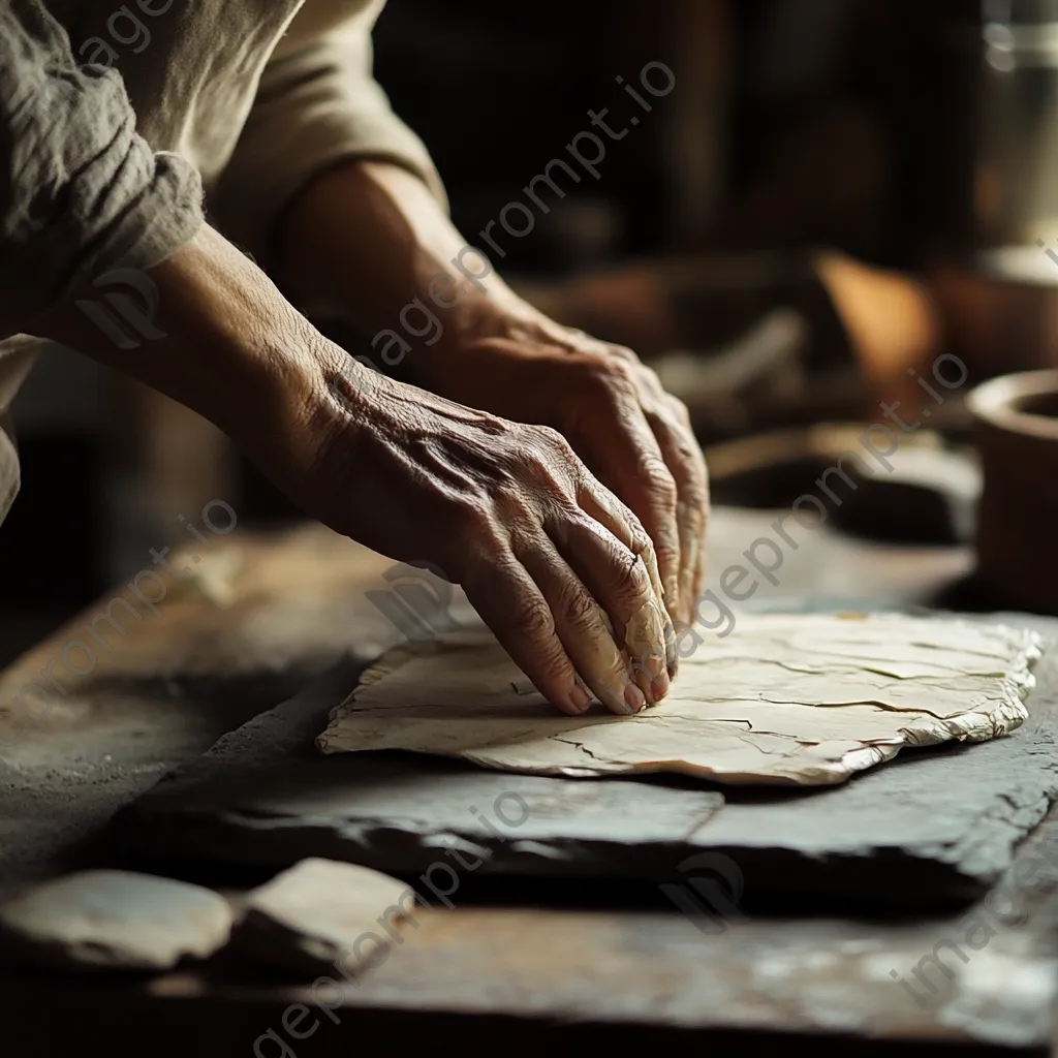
Euclidean the point at (916,654)–the stone fragment at (324,920) = 38.5 centimeters
range to the stone fragment at (324,920) = 88.0 centimeters
the point at (901,747)–the point at (651,505) distance = 21.0 centimeters
camera-to-point at (144,671) distance = 126.2 centimeters
